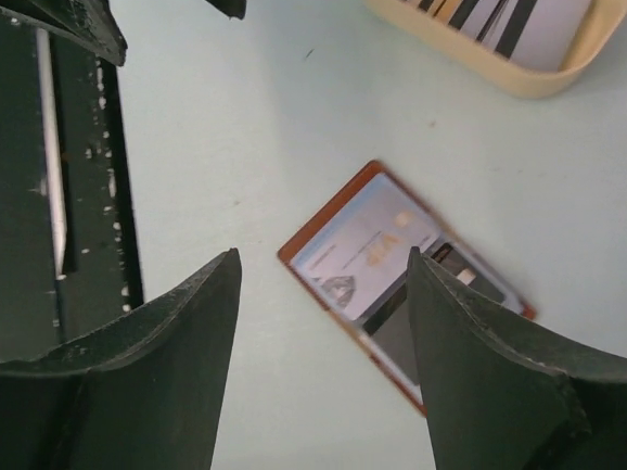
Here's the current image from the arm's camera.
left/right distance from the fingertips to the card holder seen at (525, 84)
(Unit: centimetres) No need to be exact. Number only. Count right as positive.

+14

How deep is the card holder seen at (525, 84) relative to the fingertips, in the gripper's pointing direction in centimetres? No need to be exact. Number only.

18

